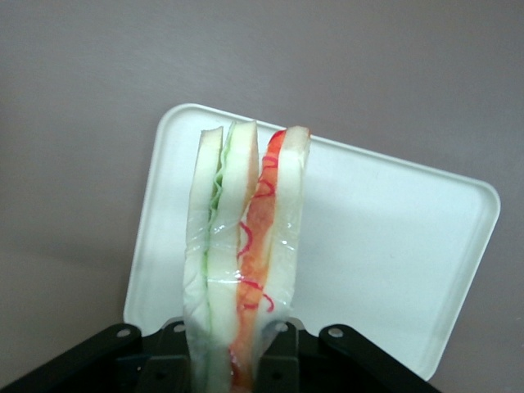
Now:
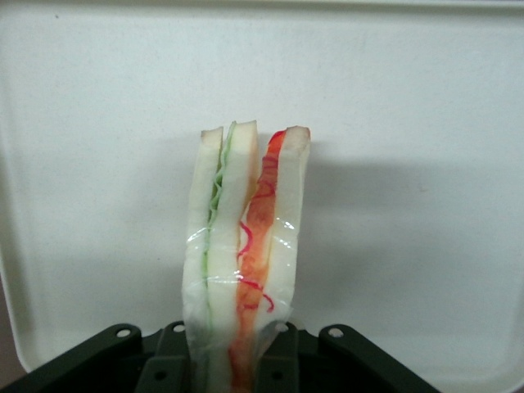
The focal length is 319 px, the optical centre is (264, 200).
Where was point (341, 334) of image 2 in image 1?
on the gripper
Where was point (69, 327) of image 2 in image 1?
[159, 300]
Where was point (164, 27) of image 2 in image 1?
hidden
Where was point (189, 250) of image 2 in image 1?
moved
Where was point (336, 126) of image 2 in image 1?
[355, 212]
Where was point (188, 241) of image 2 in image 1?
moved
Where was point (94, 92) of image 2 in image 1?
hidden
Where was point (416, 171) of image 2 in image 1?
[392, 245]
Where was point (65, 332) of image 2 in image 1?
[155, 303]
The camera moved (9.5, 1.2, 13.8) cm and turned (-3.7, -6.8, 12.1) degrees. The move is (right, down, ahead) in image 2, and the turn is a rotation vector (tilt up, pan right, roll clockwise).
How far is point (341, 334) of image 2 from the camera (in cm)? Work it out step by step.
Same point in image 1: it moves with the camera, so can't triangulate
Depth by eye ≈ 11.0 cm
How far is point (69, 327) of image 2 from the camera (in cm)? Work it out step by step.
Same point in image 1: (159, 300)
Lens distortion: small
Without the rotation = (159, 300) rotated by (3.7, 6.8, -12.1) degrees = (221, 290)
Shift in x = 221 - 69 = 152 px
Pixels from centre = 221 - 264 = -43 px
Depth = (focal length × move right - pixels from centre × move ahead) / shift = (319 × 9.5 - (-43) × 13.8) / 152 = (3030.5 - (-593.4)) / 152 = 3623.9 / 152 = 23.8 cm
